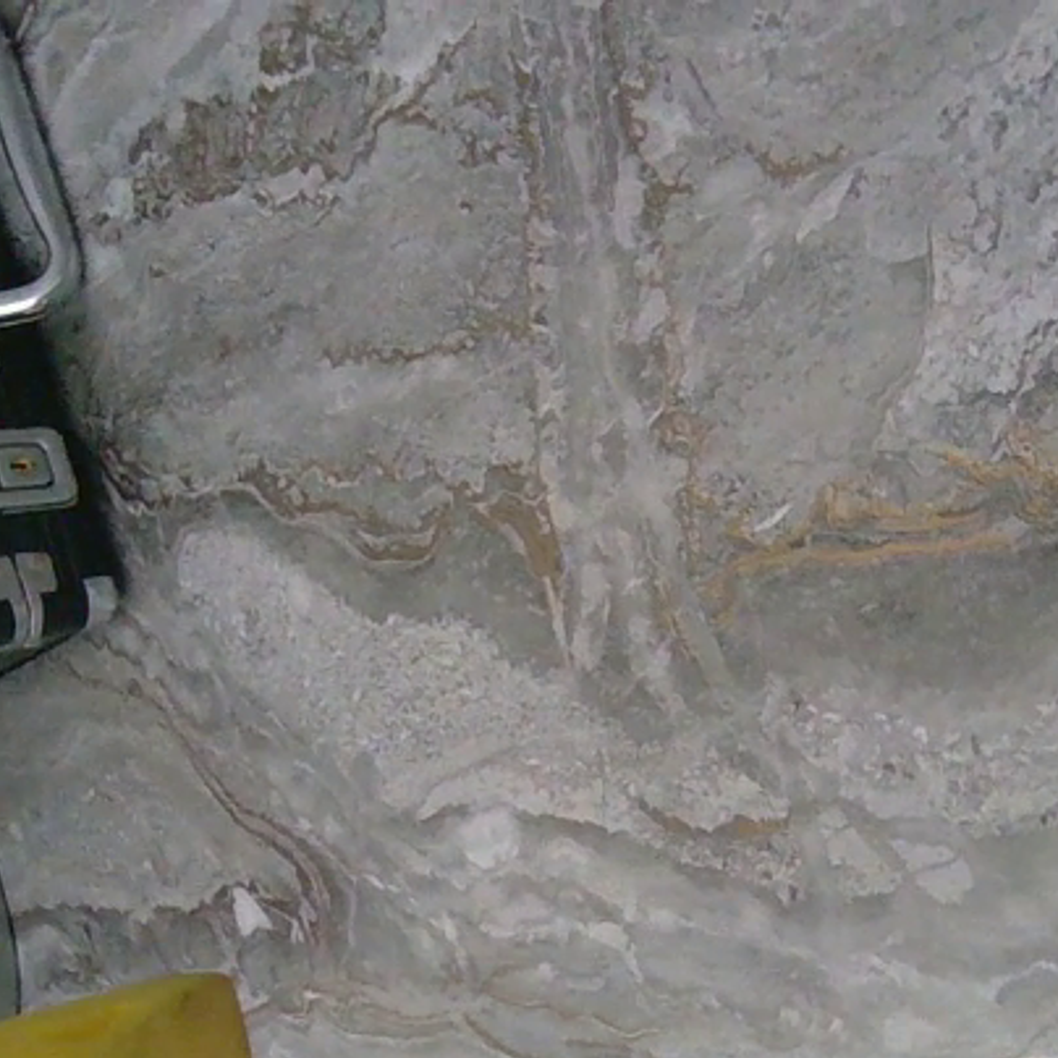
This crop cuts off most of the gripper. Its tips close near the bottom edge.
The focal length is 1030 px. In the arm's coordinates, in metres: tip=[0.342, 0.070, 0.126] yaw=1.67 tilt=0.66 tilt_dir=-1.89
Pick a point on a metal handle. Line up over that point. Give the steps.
Metal handle: at (37, 176)
Going straight down, the gripper lands at: (1048, 728)
Offset right in the picture ≈ -0.309 m
Offset up in the picture ≈ 0.138 m
Picture right, in the arm's axes = (cos(yaw), sin(yaw)) = (cos(1.67), sin(1.67)) = (-0.099, 0.995)
Picture up, in the arm's axes = (-sin(yaw), cos(yaw)) = (-0.995, -0.099)
Move = offset right × picture right + offset up × picture up = -0.309 × (-0.099, 0.995) + 0.138 × (-0.995, -0.099) = (-0.107, -0.321) m
Goal = tip + move = (0.342, 0.070) + (-0.107, -0.321) = (0.235, -0.251) m
Length of the move = √((-0.107)² + (-0.321)²) = 0.338 m
Lined up before moving (within 0.02 m)? 0.338 ≥ 0.02, so no
